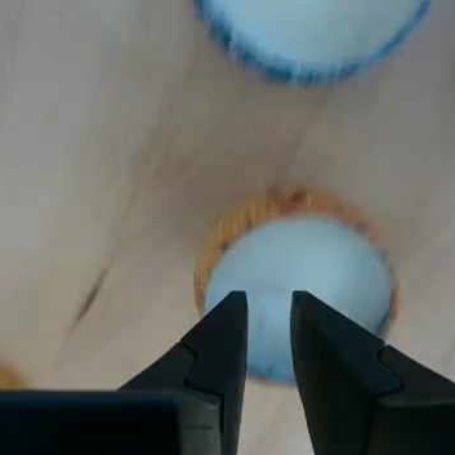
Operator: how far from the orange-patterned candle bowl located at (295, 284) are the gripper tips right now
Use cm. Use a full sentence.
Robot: The Euclidean distance from the gripper fingertips to the orange-patterned candle bowl located at (295, 284) is 1.2 centimeters.
